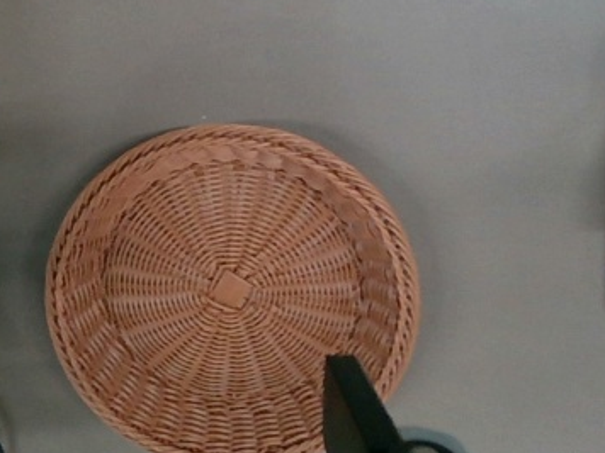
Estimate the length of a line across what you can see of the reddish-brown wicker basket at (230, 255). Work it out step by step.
Physical size ≈ 29.3 cm
Opposite edges: (89, 404), (371, 184)
Apparent size = √((371 - 89)² + (404 - 184)²) = 358 px
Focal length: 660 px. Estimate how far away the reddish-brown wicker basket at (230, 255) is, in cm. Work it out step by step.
Depth = focal length × physical size / apparent size = 660 × 29.3 / 358 = 54.0 cm
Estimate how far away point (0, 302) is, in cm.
58.7
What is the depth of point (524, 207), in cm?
54.5
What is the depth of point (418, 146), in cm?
53.9
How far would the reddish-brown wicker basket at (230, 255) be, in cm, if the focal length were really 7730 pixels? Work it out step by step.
Depth = focal length × physical size / apparent size = 7730 × 29.3 / 358 = 632.7 cm
